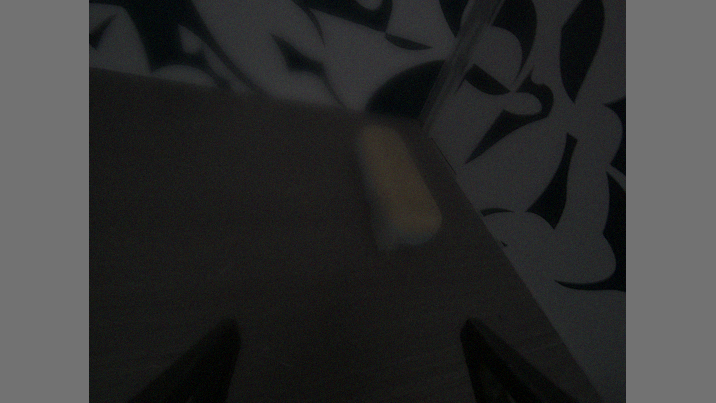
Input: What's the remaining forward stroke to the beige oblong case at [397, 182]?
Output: around 19.1cm
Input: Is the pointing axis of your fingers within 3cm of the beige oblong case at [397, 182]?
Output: no
